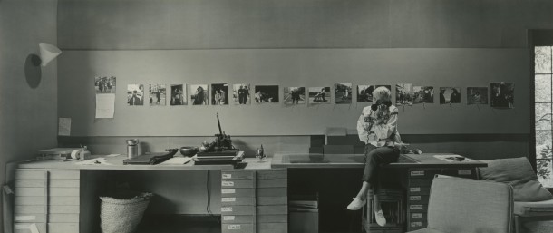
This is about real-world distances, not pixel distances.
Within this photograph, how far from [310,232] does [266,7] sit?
2480 mm

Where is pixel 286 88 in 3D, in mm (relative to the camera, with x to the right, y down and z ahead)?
(117, -316, 4406)

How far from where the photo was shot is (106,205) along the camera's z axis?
12.7 feet

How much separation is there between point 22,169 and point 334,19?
3527mm

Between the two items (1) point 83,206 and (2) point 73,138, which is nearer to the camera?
(1) point 83,206

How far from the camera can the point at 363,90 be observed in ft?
14.4

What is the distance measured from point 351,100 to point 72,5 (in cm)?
336

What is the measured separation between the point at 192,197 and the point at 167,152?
26.0 inches

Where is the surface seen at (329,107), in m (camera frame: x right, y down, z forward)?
(0.60, -0.10, 4.40)

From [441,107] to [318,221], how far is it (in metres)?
1.90

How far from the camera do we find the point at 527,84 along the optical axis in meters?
4.42

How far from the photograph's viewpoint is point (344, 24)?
4.41 metres

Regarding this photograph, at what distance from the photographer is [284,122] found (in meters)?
4.41

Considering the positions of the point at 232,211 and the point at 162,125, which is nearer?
the point at 232,211

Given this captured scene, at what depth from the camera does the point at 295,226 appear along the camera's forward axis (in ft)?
12.4

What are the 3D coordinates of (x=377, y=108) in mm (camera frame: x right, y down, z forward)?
(1030, -83, 3988)

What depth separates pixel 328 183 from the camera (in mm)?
4430

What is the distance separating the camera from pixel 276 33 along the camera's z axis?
442 cm

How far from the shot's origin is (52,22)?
438 cm

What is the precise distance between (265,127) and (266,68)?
664mm
